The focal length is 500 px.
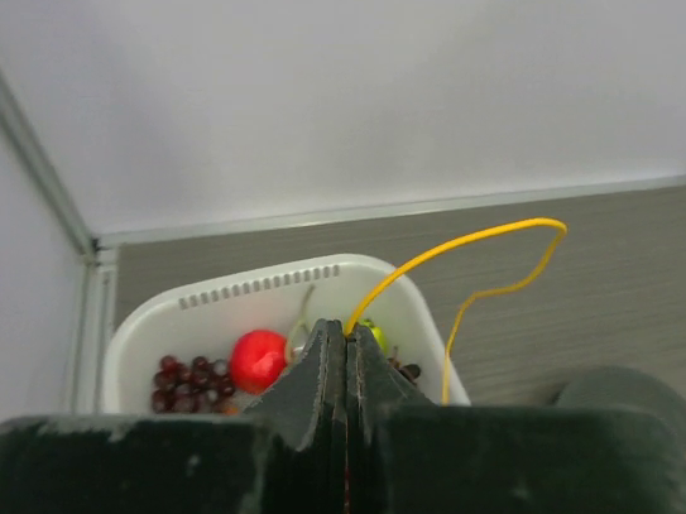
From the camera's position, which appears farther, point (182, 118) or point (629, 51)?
point (629, 51)

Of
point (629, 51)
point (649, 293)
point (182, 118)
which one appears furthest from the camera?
point (649, 293)

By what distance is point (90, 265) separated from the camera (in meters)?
0.766

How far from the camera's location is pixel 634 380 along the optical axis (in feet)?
2.001

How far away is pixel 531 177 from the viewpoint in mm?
878

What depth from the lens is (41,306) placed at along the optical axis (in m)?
0.626

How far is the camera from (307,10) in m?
0.564

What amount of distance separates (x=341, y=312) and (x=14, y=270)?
38.4cm

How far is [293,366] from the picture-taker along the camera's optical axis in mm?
103

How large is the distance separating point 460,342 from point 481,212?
10.21 inches

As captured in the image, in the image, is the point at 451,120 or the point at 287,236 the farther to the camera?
the point at 287,236

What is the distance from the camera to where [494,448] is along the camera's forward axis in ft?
0.105

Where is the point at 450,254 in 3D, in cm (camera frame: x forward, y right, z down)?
(79.3, 17.2, -0.4)

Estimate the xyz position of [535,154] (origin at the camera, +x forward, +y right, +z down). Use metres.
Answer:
(0.831, 0.324, -0.172)

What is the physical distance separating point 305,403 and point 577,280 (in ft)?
2.597

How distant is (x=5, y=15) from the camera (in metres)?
0.510

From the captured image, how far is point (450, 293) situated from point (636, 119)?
1.419 ft
